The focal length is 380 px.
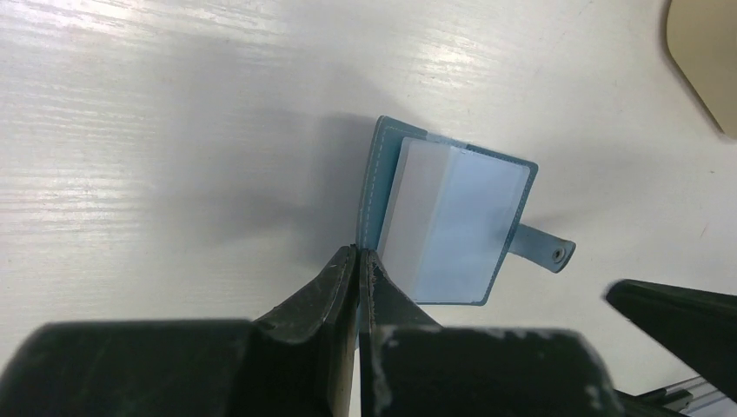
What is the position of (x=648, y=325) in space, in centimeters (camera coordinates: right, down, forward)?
(12.1, 4.9, 16.4)

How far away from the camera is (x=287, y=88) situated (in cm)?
16.9

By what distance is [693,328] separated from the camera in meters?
0.153

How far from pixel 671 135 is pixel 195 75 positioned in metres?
0.340

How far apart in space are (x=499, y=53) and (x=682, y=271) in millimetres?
340

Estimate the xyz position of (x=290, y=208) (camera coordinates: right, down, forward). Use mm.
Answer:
(-42, -2, 189)

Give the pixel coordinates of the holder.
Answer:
(452, 221)

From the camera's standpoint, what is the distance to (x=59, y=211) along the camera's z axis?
0.492 ft

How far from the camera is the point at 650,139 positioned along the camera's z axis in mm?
287

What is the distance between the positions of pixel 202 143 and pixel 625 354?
1.486 feet

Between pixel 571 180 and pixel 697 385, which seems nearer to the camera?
pixel 571 180

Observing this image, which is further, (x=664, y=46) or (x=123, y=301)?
(x=664, y=46)

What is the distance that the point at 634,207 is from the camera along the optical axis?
31.0cm

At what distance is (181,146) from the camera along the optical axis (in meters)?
0.160

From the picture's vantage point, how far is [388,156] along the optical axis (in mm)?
145

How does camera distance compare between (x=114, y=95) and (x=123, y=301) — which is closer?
(x=114, y=95)

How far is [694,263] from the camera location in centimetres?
39.0

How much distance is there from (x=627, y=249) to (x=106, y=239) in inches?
14.84
